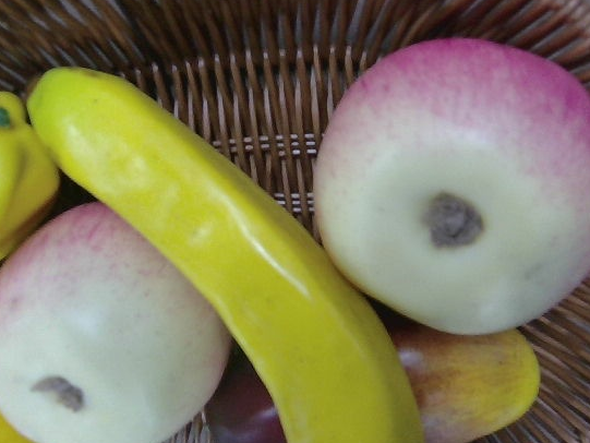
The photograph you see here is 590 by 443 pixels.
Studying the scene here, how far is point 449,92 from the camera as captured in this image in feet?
0.37

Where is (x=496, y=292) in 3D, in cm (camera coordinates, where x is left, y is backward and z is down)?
(-4.8, -11.8, 1.7)

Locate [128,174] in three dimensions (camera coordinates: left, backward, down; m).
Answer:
(0.042, -0.128, -0.012)

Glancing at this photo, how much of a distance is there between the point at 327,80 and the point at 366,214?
0.07 meters

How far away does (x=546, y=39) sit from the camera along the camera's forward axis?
14.0 cm

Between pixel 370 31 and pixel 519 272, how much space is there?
9.1 cm

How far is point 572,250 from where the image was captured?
11.3cm

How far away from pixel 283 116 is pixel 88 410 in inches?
4.42

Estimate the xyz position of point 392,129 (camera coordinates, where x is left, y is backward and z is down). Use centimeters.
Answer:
(-2.2, -11.5, -2.1)

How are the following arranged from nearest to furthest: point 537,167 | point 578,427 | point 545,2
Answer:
point 537,167 < point 545,2 < point 578,427

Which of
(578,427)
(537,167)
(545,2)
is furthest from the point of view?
(578,427)

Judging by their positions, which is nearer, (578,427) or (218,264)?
(218,264)

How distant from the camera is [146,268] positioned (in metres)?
0.14

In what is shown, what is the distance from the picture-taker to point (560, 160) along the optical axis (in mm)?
108

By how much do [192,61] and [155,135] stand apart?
0.188 feet

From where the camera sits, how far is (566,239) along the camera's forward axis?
0.11 metres

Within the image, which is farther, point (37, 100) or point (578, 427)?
point (578, 427)

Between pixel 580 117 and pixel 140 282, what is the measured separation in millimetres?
119

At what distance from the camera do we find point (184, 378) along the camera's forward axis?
0.489 feet

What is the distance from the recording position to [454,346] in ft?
0.53

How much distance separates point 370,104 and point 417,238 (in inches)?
1.35

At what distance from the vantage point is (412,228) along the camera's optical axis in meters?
0.12

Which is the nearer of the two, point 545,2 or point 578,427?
point 545,2
